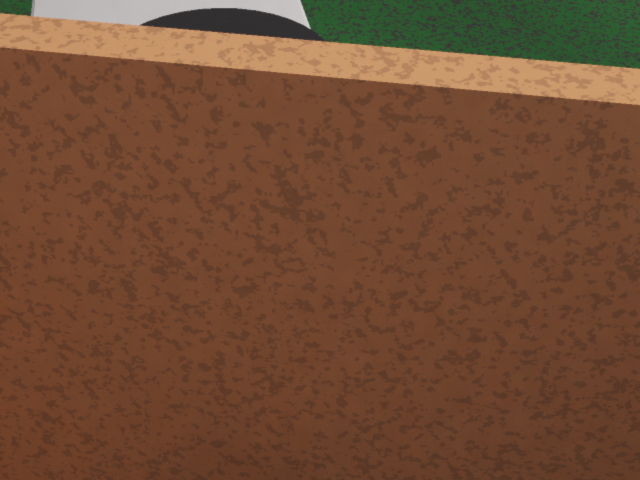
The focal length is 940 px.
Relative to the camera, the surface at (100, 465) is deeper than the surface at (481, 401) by 3.4 centimetres.
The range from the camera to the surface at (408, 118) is 14.9 centimetres.
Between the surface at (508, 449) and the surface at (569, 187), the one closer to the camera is the surface at (569, 187).
